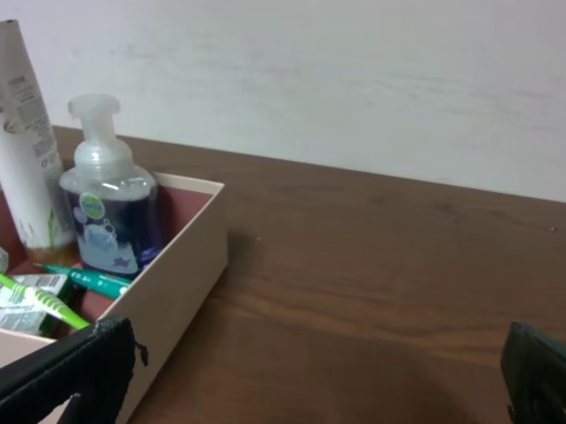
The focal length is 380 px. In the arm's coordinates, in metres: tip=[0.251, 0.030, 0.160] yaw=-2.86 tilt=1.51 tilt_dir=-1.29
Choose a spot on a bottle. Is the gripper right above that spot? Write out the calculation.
Bottle: pixel (109, 186)
Where the gripper would land: below the picture
Offset right in the picture: about -0.156 m
Offset up in the picture: about 0.197 m
Picture right, in the arm's axes = (cos(yaw), sin(yaw)) = (cos(-2.86), sin(-2.86)) = (-0.961, -0.278)
Picture up, in the arm's axes = (-sin(yaw), cos(yaw)) = (0.278, -0.961)
Move = offset right * picture right + offset up * picture up = -0.156 * (-0.961, -0.278) + 0.197 * (0.278, -0.961) = (0.205, -0.146) m
Target = tip + move = (0.251, 0.030) + (0.205, -0.146) = (0.456, -0.116) m
Length of the move = sqrt(0.205^2 + (-0.146)^2) = 0.252 m
Lined up (within 0.02 m)? 0.252 >= 0.02, so no
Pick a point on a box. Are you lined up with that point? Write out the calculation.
Box: pixel (164, 298)
Where the gripper would land: below the picture
Offset right in the picture: about -0.099 m
Offset up in the picture: about 0.133 m
Picture right, in the arm's axes = (cos(yaw), sin(yaw)) = (cos(-2.86), sin(-2.86)) = (-0.961, -0.278)
Picture up, in the arm's axes = (-sin(yaw), cos(yaw)) = (0.278, -0.961)
Move = offset right * picture right + offset up * picture up = -0.099 * (-0.961, -0.278) + 0.133 * (0.278, -0.961) = (0.132, -0.100) m
Target = tip + move = (0.251, 0.030) + (0.132, -0.100) = (0.383, -0.070) m
Length of the move = sqrt(0.132^2 + (-0.100)^2) = 0.166 m
Lined up (within 0.02 m)? 0.166 >= 0.02, so no
